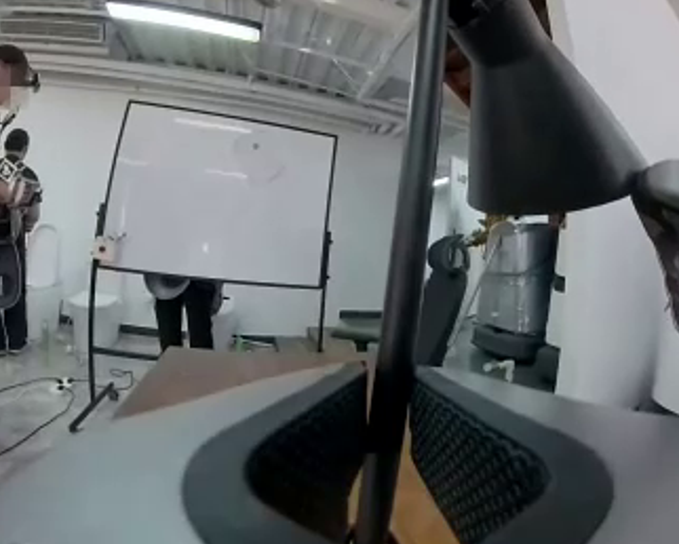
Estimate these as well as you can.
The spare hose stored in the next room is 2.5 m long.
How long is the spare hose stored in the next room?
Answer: The spare hose is 2.5 m long.
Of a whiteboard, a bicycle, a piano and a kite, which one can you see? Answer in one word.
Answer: Whiteboard
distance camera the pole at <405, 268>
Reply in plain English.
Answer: Looking through the camera, the pole at <405, 268> is about 0.10 m away.
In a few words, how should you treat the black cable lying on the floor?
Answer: Avoid snagging or running over it.
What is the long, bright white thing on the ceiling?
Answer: It is a ceiling light.
